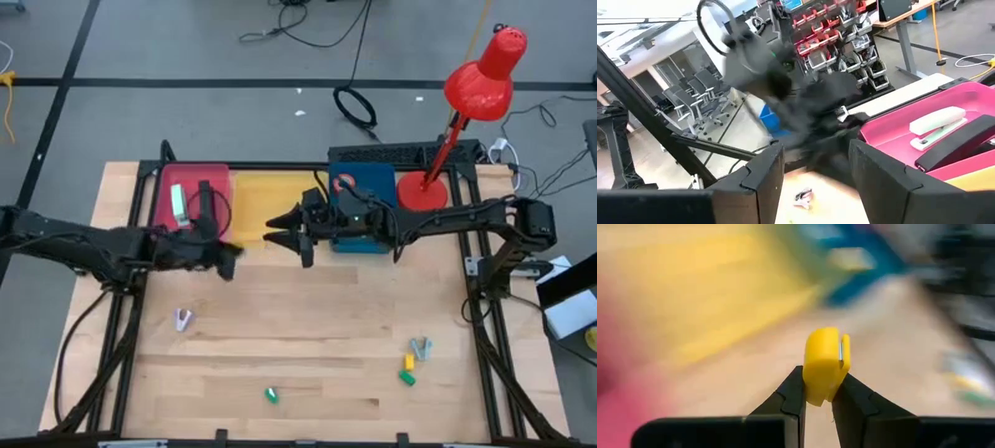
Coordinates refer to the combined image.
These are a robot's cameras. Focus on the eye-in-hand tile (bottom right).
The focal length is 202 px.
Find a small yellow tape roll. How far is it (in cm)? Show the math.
Location: (825, 364)
Opposite edges: (803, 366), (850, 366)
Apparent size = 850 - 803 = 47 px
Actual size ≈ 1.9 cm
Depth = focal length × actual size / apparent size = 202 × 1.9 / 47 = 8.2 cm
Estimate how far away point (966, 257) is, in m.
0.501
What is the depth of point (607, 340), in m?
0.194
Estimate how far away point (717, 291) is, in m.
0.276
